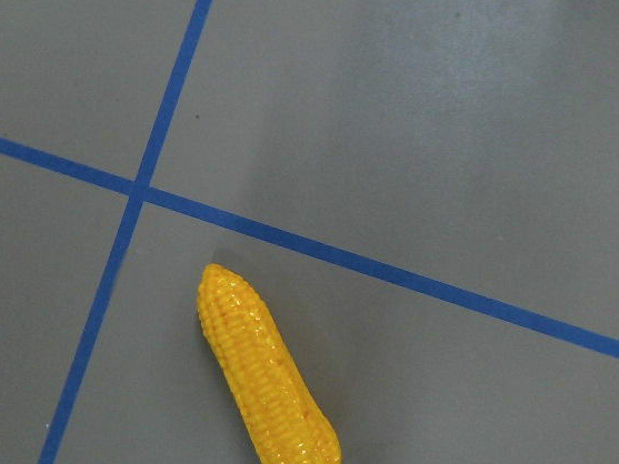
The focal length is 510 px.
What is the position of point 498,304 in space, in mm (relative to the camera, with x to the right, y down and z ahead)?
(112, 43, 301)

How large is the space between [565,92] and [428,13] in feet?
0.311

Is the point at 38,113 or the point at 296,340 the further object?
the point at 38,113

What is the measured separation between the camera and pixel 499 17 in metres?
0.311

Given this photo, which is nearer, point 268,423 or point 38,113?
point 268,423

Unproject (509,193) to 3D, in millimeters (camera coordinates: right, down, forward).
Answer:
(119, -23, 304)

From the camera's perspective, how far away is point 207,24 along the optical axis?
329 mm

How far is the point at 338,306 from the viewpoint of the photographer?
30.9cm

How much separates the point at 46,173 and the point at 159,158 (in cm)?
7.6

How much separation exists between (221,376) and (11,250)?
0.160m

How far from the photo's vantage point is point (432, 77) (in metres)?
0.312

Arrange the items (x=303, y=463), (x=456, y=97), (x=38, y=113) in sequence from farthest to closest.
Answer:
1. (x=38, y=113)
2. (x=456, y=97)
3. (x=303, y=463)

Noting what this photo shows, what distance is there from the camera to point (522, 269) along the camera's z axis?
0.986 ft

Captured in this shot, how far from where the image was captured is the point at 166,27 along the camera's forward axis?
1.088ft

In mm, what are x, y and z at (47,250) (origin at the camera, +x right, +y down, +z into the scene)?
(-168, 12, 331)

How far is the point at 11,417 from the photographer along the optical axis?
326 millimetres

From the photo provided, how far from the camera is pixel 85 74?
335 millimetres

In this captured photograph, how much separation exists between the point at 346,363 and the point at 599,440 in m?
0.152

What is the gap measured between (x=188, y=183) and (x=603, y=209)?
9.86 inches

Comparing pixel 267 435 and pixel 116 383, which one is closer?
pixel 267 435

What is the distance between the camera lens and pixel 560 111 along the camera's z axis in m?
0.304

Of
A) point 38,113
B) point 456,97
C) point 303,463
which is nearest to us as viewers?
point 303,463

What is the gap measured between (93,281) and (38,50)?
15.6 centimetres
